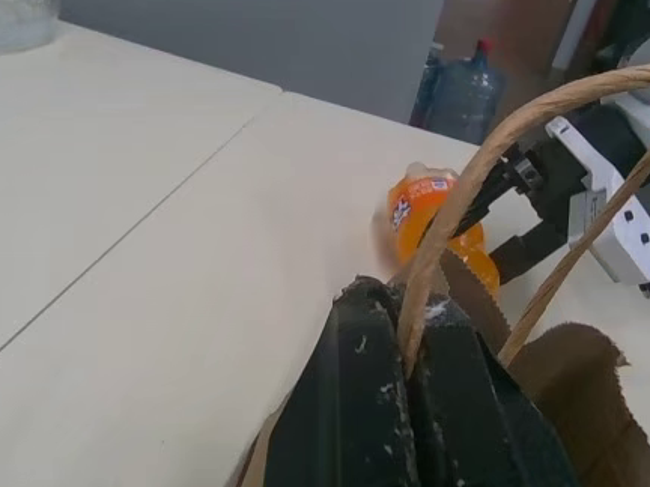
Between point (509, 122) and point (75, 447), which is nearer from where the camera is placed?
point (509, 122)

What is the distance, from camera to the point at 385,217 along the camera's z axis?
0.47 m

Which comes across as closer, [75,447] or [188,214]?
[75,447]

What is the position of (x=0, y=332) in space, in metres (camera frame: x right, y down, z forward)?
(-0.167, 0.046, 0.306)

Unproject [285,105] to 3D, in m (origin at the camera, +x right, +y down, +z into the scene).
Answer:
(-0.042, -0.145, 0.628)

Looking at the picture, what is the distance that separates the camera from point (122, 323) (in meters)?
0.33

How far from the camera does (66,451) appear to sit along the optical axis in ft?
0.85

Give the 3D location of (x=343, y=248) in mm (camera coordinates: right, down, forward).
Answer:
(13, 4, 427)

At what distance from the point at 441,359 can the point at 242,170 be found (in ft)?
1.45

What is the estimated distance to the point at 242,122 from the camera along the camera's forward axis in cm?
57.6

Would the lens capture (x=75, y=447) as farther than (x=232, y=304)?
No

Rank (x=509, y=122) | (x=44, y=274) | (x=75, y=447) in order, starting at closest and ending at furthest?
(x=509, y=122) → (x=75, y=447) → (x=44, y=274)

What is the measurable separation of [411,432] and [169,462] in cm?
23.1

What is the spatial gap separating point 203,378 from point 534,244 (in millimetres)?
217

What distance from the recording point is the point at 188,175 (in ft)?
1.55

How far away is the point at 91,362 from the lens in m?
0.30

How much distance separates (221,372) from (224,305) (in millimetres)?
52

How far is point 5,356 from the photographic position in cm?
29.4

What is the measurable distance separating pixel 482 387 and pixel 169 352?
0.28 meters

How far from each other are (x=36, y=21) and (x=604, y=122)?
0.57 meters

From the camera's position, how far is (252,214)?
0.44 meters

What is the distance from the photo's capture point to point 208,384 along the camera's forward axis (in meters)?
0.30

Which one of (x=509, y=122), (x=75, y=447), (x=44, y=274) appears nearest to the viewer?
(x=509, y=122)
